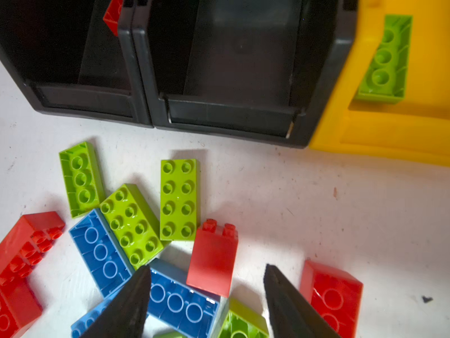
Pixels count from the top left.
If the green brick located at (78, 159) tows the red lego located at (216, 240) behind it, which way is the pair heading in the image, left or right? Left
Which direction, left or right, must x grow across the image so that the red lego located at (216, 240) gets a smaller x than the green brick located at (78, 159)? Left
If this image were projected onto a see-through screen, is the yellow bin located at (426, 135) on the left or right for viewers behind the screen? Left
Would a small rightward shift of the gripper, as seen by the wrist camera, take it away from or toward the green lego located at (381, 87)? Toward
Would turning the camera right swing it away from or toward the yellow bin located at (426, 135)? Toward
